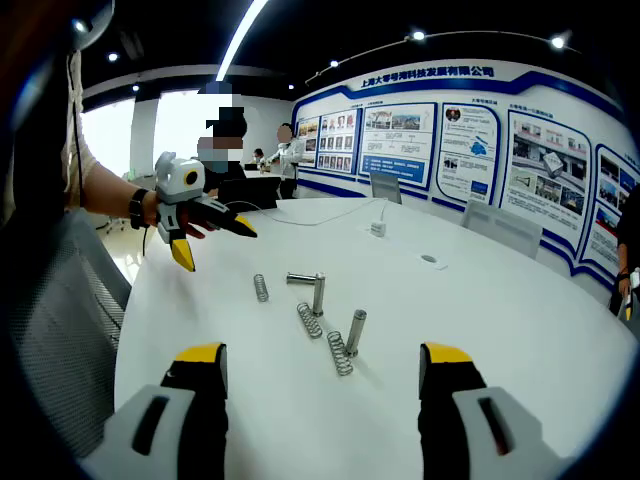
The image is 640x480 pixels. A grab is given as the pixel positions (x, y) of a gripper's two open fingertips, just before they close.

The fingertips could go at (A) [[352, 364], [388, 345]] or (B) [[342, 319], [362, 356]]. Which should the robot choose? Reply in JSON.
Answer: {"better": "B", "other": "misses"}

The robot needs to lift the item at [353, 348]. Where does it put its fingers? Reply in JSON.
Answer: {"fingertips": [[328, 343], [371, 323]]}

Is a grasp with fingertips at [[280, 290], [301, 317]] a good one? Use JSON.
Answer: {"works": false, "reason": "misses"}

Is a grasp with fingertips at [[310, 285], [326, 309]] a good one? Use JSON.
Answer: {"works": true}

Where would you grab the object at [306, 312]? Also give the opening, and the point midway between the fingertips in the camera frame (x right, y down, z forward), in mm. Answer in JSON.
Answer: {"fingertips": [[303, 300], [334, 297]], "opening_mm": 39, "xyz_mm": [-5, 62, 246]}

